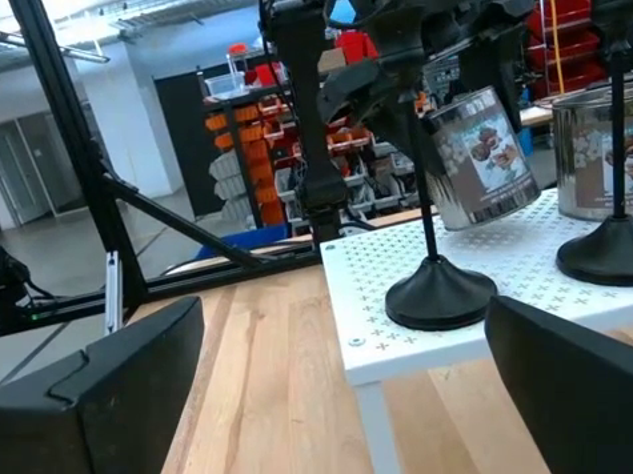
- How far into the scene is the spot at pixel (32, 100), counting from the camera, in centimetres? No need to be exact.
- 432 cm
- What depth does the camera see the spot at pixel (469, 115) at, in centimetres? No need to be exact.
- 31 cm
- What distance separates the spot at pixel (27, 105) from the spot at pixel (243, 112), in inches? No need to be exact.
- 126 in
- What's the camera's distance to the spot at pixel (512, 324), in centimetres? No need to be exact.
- 10 cm
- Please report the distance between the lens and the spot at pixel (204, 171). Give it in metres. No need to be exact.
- 4.42 m
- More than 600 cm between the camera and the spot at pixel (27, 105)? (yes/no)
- no
